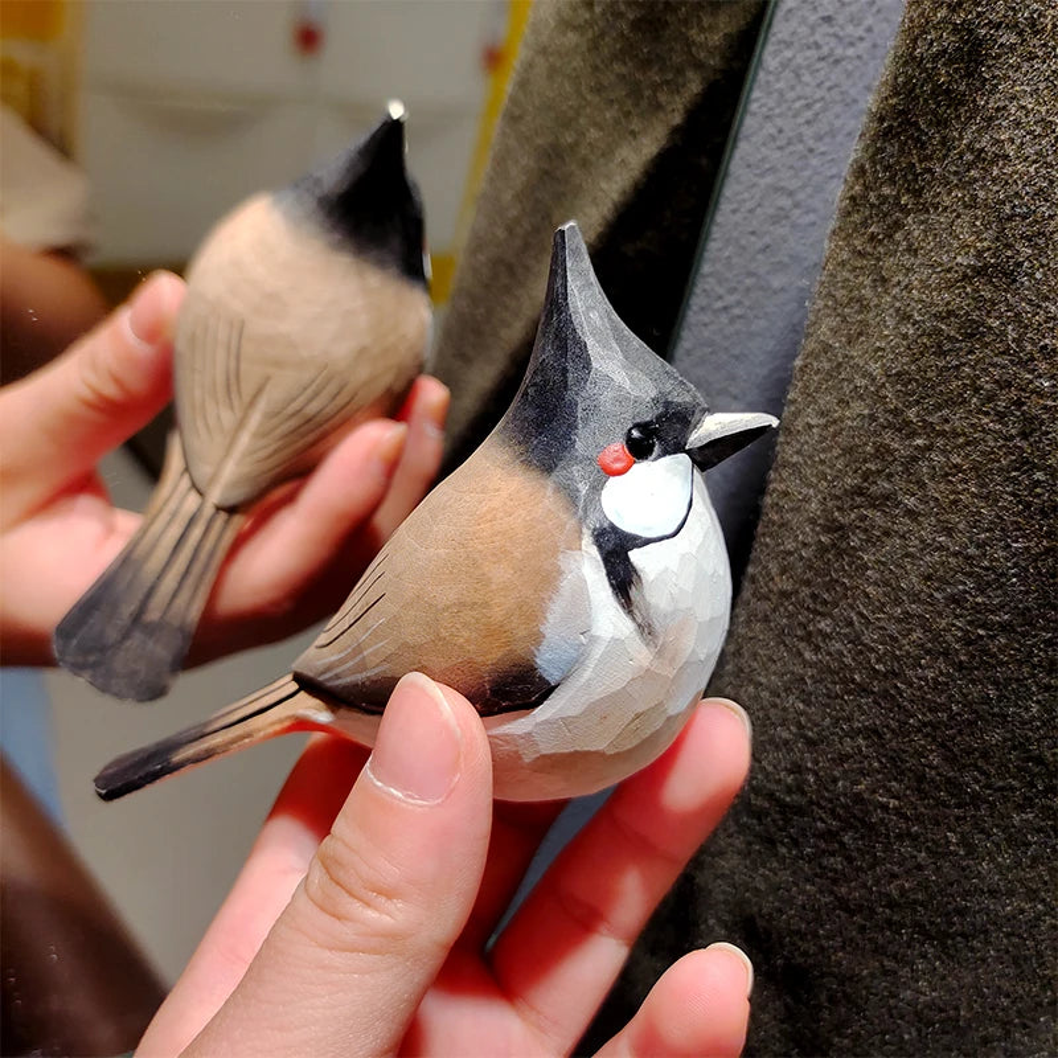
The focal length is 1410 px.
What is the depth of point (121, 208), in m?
0.266
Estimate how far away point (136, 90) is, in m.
0.258
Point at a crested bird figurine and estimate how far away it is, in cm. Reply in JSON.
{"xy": [534, 573], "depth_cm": 19.8}
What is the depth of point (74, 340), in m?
0.268
